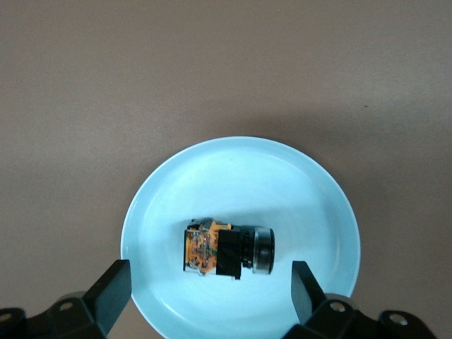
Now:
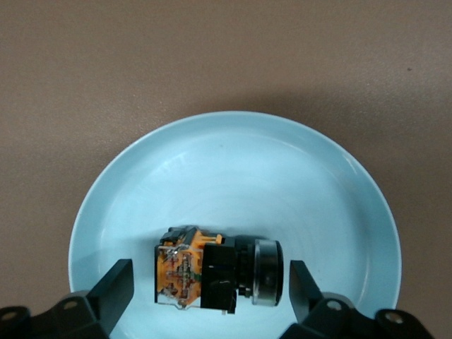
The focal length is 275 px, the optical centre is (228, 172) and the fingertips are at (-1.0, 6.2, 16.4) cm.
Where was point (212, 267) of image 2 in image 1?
[224, 246]
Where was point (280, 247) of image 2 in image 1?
[272, 233]
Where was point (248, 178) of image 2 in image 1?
[251, 183]
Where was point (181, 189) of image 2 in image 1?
[201, 191]
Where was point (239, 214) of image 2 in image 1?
[243, 208]
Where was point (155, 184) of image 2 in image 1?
[182, 187]
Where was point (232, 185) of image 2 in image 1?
[238, 188]
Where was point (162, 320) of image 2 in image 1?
[187, 286]
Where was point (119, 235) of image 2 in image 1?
[156, 224]
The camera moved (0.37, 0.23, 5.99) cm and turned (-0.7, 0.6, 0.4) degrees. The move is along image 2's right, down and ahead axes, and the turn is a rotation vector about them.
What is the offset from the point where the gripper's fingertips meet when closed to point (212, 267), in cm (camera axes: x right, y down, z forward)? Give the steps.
Same point in image 1: (224, 246)
Lens distortion: small
Corrected for the turn = (224, 246) rotated by (0.7, -0.6, -0.4) degrees = (222, 242)
Parallax in y = 242 − 267 = -25 px
Pixels from centre = 242 − 172 = 70 px
Depth = (focal length × move down − pixels from centre × move ahead) ÷ parallax = (275 × 0.23 − 70 × 5.99) ÷ (-25) = (63.25 − 419.3) ÷ (-25) = -356.05 ÷ (-25) = 14.2 cm
Right of the camera = (x − centre x) × depth ÷ focal length = (212 − 228) × 14.2 ÷ 275 = -0.8 cm
Down from the camera = (y − centre y) × depth ÷ focal length = (267 − 172) × 14.2 ÷ 275 = 4.9 cm
Offset = (right, down, depth) − fingertips = (-0.8, 4.9, 14.2) − (-1.0, 6.2, 16.4) = (0.2, -1.3, -2.2) cm
If I closed now, would that point be between the fingertips? maybe
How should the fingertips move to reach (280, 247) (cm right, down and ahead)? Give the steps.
Same point in image 1: (272, 233)
Lens distortion: small
Corrected for the turn = (272, 233) rotated by (0.7, -0.6, -0.4) degrees = (269, 229)
Parallax in y = 229 − 247 = -18 px
Pixels from centre = 229 − 172 = 57 px
Depth = (focal length × move down − pixels from centre × move ahead) ÷ parallax = (275 × 0.23 − 57 × 5.99) ÷ (-18) = (63.25 − 341.43) ÷ (-18) = -278.18 ÷ (-18) = 15.5 cm
Right of the camera = (x − centre x) × depth ÷ focal length = (280 − 228) × 15.5 ÷ 275 = 2.9 cm
Down from the camera = (y − centre y) × depth ÷ focal length = (247 − 172) × 15.5 ÷ 275 = 4.2 cm
Offset = (right, down, depth) − fingertips = (2.9, 4.2, 15.5) − (-1.0, 6.2, 16.4) = (3.9, -2.0, -0.9) cm
If I closed now, would that point be between the fingertips? no
